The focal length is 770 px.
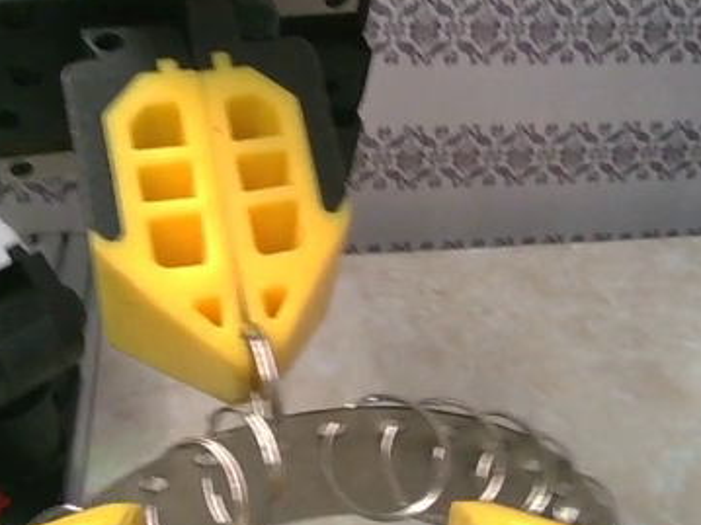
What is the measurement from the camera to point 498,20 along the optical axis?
0.740 m

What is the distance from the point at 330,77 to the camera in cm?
19.4

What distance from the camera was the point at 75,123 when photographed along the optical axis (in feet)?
0.468

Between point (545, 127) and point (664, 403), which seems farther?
point (545, 127)

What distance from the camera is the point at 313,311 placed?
5.89 inches

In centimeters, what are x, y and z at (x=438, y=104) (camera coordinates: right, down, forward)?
(8.7, -15.8, 77.3)

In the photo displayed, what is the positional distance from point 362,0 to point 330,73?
19mm

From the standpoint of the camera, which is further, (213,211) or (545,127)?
(545,127)

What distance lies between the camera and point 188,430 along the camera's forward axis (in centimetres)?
53.4

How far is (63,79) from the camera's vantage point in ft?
0.476

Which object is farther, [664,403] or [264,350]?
[664,403]

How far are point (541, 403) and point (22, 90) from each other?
496mm

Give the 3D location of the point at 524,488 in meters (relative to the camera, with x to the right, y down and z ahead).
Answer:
(0.031, 0.041, 0.143)

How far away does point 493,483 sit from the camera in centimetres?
14.1

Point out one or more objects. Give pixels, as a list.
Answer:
- keyring (393,467)

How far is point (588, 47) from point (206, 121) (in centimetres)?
70.4

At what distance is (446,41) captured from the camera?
0.740 m

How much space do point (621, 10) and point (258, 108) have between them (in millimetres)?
703
